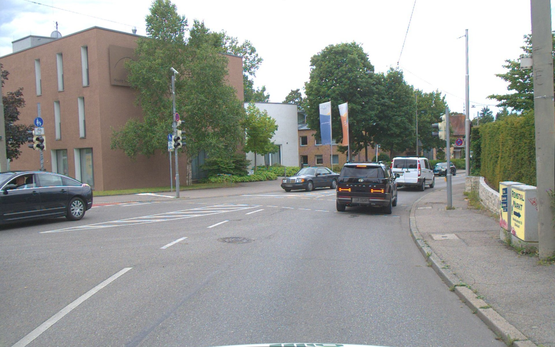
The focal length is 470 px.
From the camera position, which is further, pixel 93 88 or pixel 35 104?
pixel 35 104

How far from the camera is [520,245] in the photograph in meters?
8.25

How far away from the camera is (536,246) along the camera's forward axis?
7792 mm

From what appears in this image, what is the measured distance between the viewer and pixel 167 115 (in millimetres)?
28489

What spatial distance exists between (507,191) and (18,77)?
37393mm

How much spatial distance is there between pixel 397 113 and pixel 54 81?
1352 inches

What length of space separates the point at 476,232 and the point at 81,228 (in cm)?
979

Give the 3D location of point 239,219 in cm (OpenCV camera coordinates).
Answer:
(-125, 137, 1379)

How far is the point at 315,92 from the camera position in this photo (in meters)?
48.2

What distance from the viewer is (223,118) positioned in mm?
29825

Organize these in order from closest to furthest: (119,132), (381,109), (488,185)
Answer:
(488,185) < (119,132) < (381,109)

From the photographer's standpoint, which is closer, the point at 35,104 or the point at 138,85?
the point at 138,85

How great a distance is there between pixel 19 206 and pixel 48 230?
1058 millimetres

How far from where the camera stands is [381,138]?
52.6 m

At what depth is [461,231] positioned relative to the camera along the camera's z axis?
35.8ft

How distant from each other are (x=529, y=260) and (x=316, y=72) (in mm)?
43414

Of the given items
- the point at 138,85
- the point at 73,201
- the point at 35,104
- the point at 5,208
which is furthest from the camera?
the point at 35,104

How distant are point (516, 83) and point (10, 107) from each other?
1089 inches

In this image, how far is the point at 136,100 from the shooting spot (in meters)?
32.0

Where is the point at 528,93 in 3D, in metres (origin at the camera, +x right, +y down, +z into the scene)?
(10.59, -3.18, 20.09)

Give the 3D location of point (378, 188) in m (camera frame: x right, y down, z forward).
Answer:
(3.09, 0.54, 15.01)

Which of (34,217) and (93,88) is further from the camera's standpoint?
(93,88)

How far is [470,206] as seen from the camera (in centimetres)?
1634
